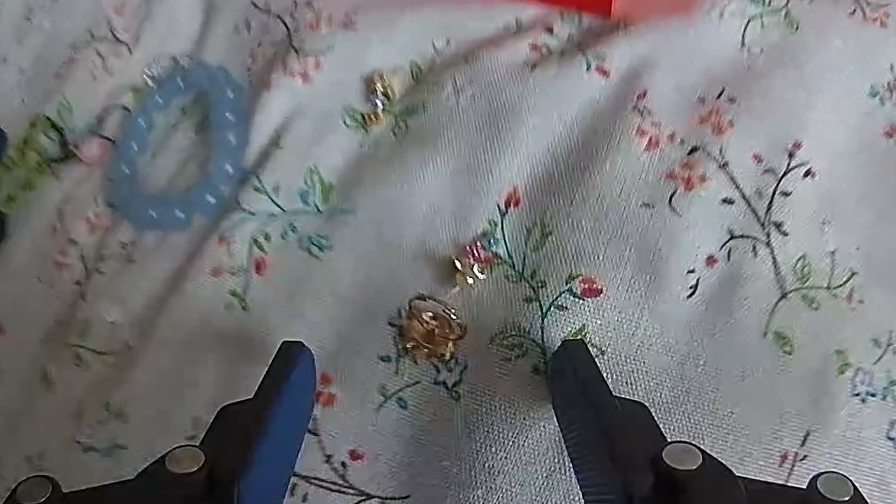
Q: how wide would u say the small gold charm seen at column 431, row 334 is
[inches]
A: 0.6 in
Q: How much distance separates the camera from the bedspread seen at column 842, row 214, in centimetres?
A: 12.2 cm
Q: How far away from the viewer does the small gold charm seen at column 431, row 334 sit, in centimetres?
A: 13.5 cm
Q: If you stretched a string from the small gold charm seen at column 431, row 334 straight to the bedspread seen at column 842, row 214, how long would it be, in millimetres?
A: 120 mm
